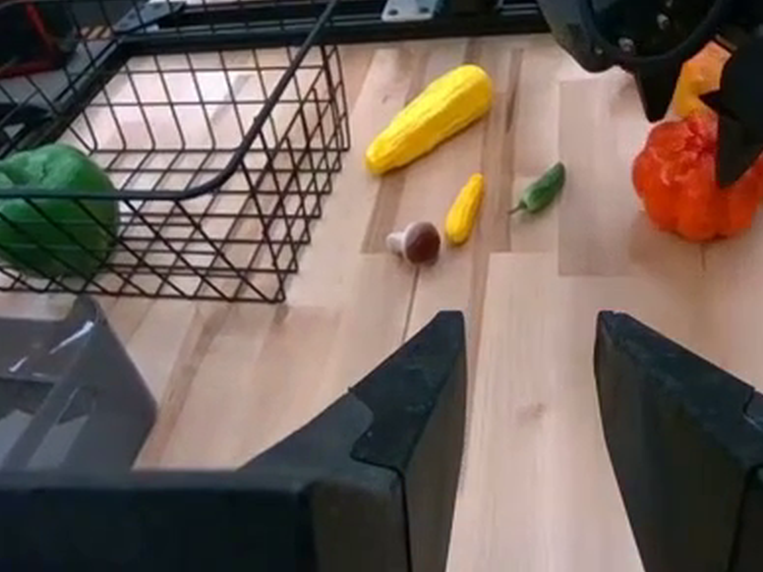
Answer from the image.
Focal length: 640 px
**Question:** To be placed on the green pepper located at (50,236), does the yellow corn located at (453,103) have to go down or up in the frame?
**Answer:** down

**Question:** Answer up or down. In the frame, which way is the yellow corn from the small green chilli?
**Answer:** up

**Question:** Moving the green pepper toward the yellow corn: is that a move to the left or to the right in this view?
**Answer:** right

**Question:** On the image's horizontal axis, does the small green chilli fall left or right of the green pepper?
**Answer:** right

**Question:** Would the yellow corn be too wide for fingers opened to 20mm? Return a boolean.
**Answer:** true

